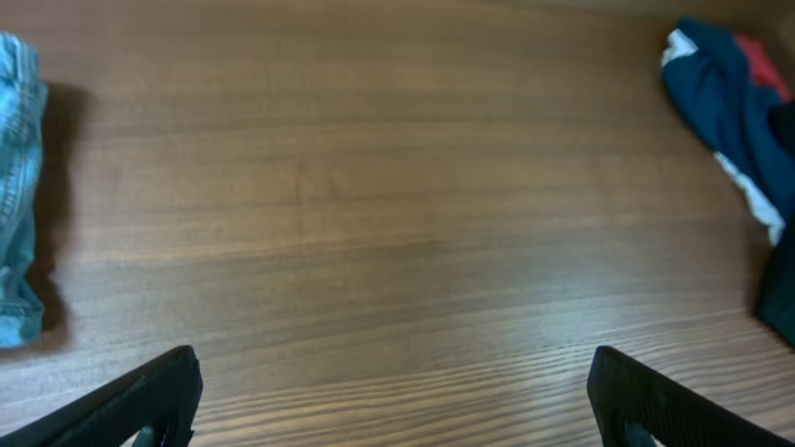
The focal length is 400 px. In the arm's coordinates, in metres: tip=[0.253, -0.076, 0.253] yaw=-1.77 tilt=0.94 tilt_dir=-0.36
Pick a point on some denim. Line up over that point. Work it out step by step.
Denim: at (22, 91)
Spot straight below the gripper: (323, 407)
Gap right in the image ~ -0.271 m
Gap up in the image ~ 0.231 m
Image right, in the arm's axes = (cos(yaw), sin(yaw)) = (cos(-1.77), sin(-1.77)) = (-0.198, -0.980)
Image up, in the arm's axes = (-sin(yaw), cos(yaw)) = (0.980, -0.198)
Move = gap right * image right + gap up * image up = -0.271 * (-0.198, -0.980) + 0.231 * (0.980, -0.198) = (0.280, 0.220) m
Target = tip + move = (0.253, -0.076) + (0.280, 0.220) = (0.533, 0.144) m
Length of the move = sqrt(0.280**2 + 0.220**2) = 0.356 m
Already lined up (within 0.02 m)? 0.356 >= 0.02, so no
